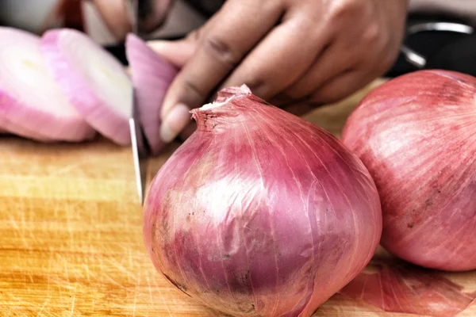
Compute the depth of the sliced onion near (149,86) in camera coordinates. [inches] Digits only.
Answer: 15.4
